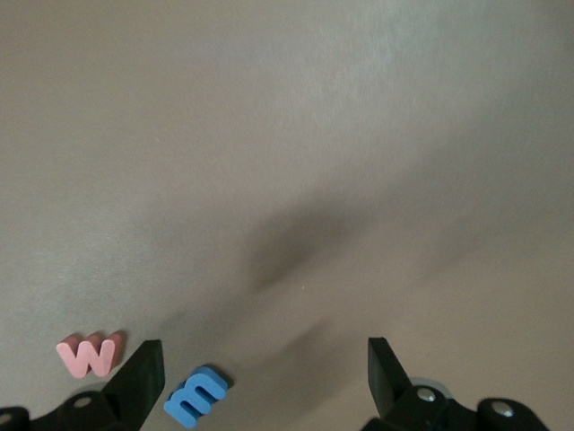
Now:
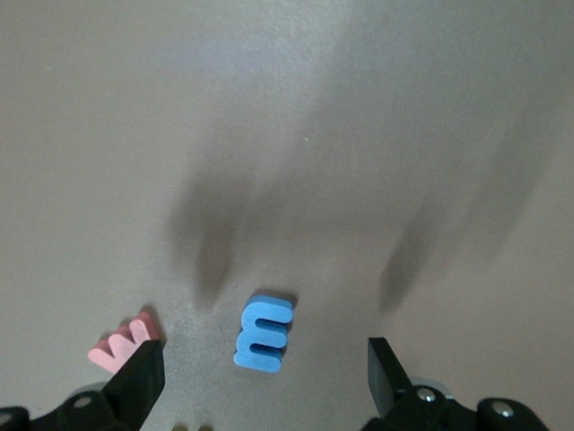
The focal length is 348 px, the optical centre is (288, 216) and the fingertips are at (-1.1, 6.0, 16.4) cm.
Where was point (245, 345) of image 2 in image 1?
[178, 398]
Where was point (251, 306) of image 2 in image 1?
[199, 375]
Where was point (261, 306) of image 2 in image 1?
[206, 379]
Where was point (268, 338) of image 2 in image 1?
[197, 402]
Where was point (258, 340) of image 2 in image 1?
[190, 400]
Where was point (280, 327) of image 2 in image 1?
[210, 399]
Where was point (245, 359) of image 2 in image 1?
[172, 408]
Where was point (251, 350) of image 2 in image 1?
[180, 405]
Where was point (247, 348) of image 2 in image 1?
[179, 402]
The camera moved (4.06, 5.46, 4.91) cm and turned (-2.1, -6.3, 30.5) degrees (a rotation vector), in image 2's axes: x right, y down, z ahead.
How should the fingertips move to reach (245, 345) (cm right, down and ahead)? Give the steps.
Match in image 1: (178, 398)
Lens distortion: small
Corrected for the turn = (178, 398) rotated by (2.1, 6.3, -30.5) degrees = (318, 400)
Disparity in x = 318 - 245 = 73 px
Pixels from centre = 318 - 288 = 30 px
Depth = (focal length * move right - pixels from centre * move ahead) / disparity = (348 * 4.06 - 30 * 4.91) / 73 = (1412.88 - 147.3) / 73 = 1265.58 / 73 = 17.3 cm
Right of the camera = (x - centre x) * depth / focal length = (245 - 288) * 17.3 / 348 = -2.1 cm
Down from the camera = (y - centre y) * depth / focal length = (345 - 216) * 17.3 / 348 = 6.4 cm
From the fingertips = (right, down, depth) - fingertips = (-2.1, 6.4, 17.3) - (-1.1, 6.0, 16.4) = (-1.0, 0.4, 0.9) cm
Would closing now pinch that exact spot? maybe
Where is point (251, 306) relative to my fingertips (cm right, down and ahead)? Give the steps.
Match in image 1: (199, 375)
Lens distortion: small
Corrected for the turn = (199, 375) rotated by (2.1, 6.3, -30.5) degrees = (325, 372)
Disparity in x = 325 - 251 = 74 px
Pixels from centre = 325 - 288 = 37 px
Depth = (focal length * move right - pixels from centre * move ahead) / disparity = (348 * 4.06 - 37 * 4.91) / 74 = (1412.88 - 181.67) / 74 = 1231.21 / 74 = 16.6 cm
Right of the camera = (x - centre x) * depth / focal length = (251 - 288) * 16.6 / 348 = -1.8 cm
Down from the camera = (y - centre y) * depth / focal length = (306 - 216) * 16.6 / 348 = 4.3 cm
From the fingertips = (right, down, depth) - fingertips = (-1.8, 4.3, 16.6) - (-1.1, 6.0, 16.4) = (-0.7, -1.7, 0.2) cm
Would closing now pinch that exact spot? maybe
